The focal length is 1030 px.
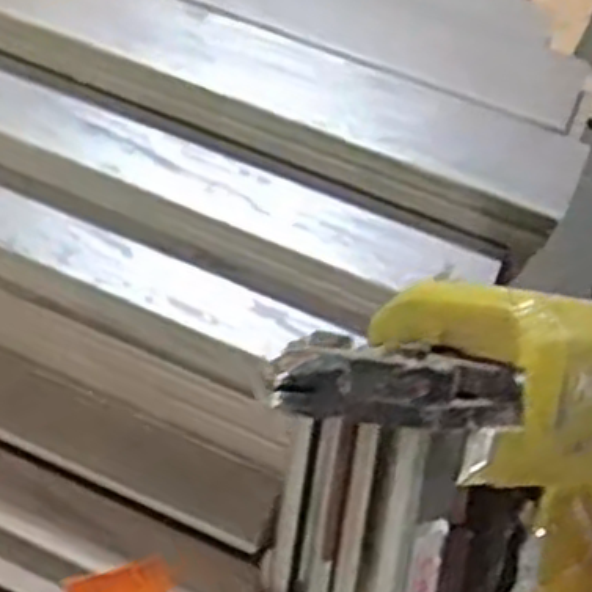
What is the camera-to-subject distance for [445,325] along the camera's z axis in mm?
190

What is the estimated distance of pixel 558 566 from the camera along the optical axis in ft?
0.715

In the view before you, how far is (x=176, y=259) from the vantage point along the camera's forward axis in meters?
0.465

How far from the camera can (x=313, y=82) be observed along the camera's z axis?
1.508ft

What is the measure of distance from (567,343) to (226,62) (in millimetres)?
305

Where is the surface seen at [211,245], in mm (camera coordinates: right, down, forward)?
(-38, -22, 464)

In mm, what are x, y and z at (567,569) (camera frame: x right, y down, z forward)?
(56, 58, 222)

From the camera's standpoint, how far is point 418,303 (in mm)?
194

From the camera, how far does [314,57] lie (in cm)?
47.1

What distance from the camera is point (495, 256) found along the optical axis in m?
0.459

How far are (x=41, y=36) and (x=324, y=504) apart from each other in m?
0.358

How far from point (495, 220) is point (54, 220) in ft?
0.634

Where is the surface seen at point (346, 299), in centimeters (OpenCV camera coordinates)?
(2.1, 0.2, 45.4)

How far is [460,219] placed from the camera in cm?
45.3

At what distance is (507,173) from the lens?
453 millimetres

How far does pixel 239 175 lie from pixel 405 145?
0.238 ft

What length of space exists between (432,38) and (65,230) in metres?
0.192
